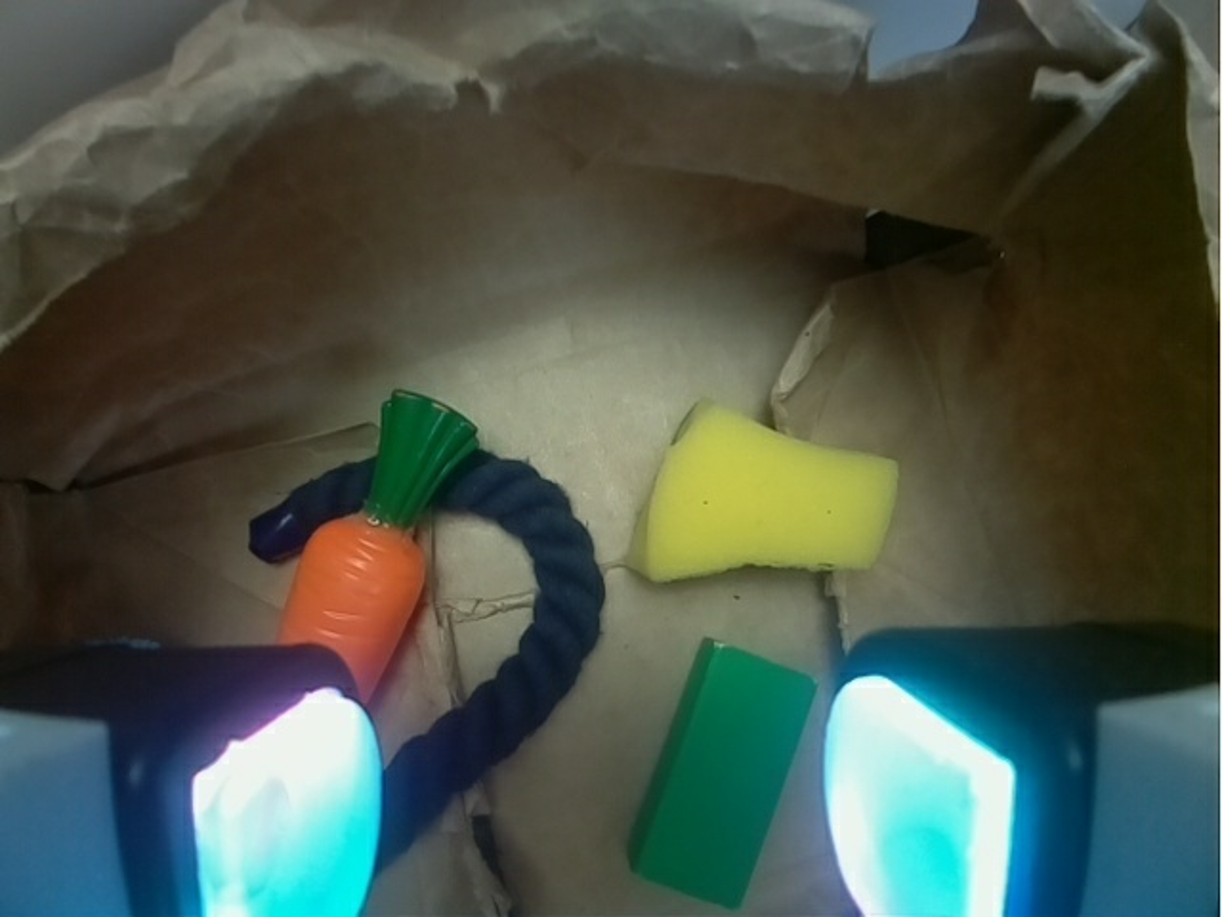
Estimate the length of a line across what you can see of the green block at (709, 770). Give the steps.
Actual span ≈ 3.1 cm
Endpoints: (661, 753), (780, 796)
Span in pixels = sqrt((780 - 661)^2 + (796 - 753)^2) = 127 px
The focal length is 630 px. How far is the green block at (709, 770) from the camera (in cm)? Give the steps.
Distance = focal length * actual span / span in pixels = 630 * 3.1 / 127 = 15.4 cm
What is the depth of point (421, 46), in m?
0.09
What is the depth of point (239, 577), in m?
0.17
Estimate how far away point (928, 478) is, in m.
0.18
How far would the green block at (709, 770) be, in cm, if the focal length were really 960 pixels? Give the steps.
Distance = focal length * actual span / span in pixels = 960 * 3.1 / 127 = 23.4 cm
